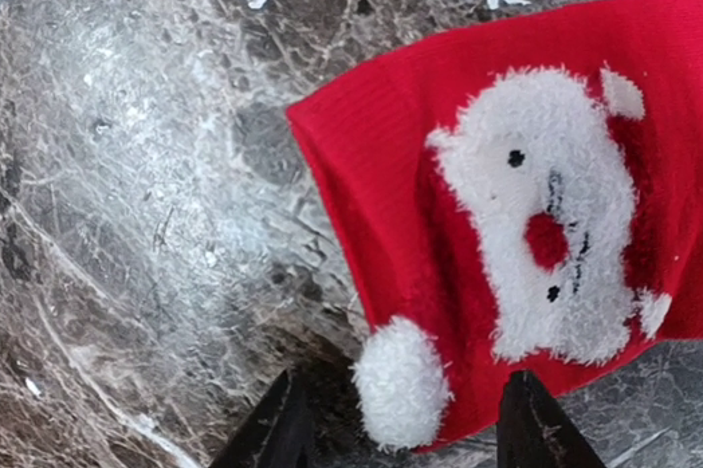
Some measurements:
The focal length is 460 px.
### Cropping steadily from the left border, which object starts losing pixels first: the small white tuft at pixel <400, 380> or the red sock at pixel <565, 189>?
the small white tuft

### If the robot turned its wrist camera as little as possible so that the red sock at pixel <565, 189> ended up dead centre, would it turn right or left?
right

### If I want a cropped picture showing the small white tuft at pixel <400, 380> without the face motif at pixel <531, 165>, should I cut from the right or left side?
right

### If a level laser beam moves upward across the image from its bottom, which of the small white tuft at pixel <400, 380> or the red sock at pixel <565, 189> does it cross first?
the small white tuft

